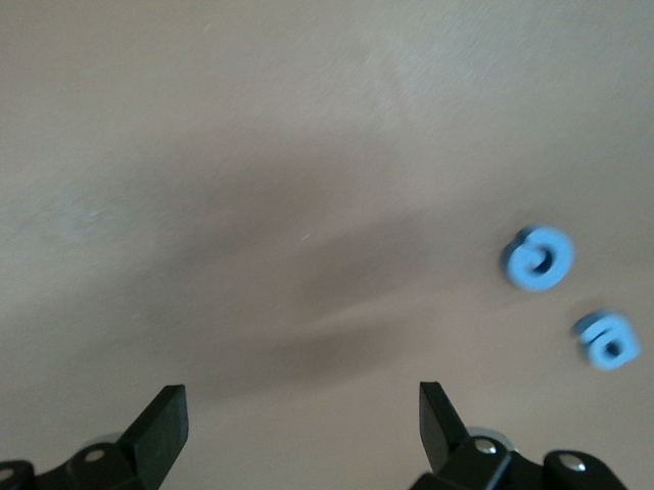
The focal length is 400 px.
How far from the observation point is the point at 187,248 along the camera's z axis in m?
0.201

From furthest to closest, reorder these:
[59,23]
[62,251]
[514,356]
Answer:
[514,356], [62,251], [59,23]

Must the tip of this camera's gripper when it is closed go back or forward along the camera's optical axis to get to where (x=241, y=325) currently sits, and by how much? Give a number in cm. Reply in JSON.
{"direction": "forward", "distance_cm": 5.0}

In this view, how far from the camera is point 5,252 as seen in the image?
200mm

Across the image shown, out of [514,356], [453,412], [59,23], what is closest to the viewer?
[453,412]

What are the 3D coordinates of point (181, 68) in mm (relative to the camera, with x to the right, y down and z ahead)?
(-67, -81, 179)

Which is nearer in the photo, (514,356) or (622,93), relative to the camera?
(622,93)

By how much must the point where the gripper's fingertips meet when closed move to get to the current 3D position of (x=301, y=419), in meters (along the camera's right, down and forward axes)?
(-0.005, 0.041, 0.066)

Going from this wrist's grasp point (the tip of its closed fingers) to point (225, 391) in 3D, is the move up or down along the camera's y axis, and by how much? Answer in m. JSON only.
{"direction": "down", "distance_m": 0.023}

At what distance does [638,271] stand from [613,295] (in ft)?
0.058

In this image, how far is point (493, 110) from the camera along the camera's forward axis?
0.612ft

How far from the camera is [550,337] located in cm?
22.0

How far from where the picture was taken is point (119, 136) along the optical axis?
18.6 cm

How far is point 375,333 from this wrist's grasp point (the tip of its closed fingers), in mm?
65

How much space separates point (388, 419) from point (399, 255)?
10.0 centimetres

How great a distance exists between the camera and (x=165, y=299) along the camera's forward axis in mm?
208

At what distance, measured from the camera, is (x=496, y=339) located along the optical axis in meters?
0.219

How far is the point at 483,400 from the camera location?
23.0 cm

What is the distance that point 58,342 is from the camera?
213 mm

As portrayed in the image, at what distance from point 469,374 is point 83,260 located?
0.218 metres

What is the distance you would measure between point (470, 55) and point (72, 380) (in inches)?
10.53

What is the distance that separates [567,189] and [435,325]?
9.7 centimetres

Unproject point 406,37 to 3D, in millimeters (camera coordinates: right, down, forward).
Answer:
(35, -95, 177)

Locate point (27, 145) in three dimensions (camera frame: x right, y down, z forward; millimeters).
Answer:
(-143, -48, 186)

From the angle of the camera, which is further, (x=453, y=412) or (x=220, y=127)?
(x=220, y=127)

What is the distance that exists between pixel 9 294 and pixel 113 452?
0.500ft

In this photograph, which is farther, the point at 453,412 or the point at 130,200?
the point at 130,200
